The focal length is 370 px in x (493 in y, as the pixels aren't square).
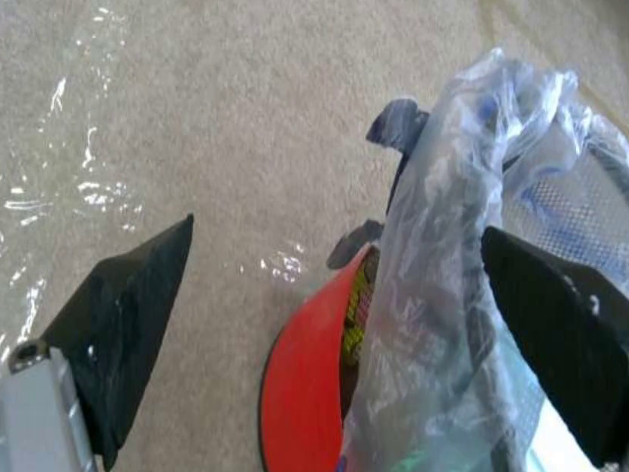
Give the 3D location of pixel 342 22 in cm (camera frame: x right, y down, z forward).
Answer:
(4.2, -23.7, 54.8)

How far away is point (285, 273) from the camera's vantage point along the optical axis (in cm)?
39.0

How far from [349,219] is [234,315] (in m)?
0.175

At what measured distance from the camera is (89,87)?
13.04 inches

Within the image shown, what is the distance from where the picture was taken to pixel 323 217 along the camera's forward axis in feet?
1.426

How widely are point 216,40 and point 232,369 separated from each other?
27.2 cm

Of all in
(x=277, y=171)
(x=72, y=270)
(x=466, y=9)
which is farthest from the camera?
(x=466, y=9)

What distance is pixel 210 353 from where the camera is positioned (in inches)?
12.98

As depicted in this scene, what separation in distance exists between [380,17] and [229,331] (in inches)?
18.26

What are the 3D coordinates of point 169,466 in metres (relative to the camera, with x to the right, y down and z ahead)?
(-0.116, 0.138, 0.292)

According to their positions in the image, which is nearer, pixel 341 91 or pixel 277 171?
pixel 277 171

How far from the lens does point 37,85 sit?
1.013ft

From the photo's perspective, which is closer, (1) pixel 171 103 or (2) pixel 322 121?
(1) pixel 171 103

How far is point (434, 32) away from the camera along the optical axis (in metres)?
0.685

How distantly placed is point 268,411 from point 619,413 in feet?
0.907

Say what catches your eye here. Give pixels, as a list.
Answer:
- clear plastic bag (469, 216)

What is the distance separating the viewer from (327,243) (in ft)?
1.407

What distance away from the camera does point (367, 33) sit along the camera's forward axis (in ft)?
1.879
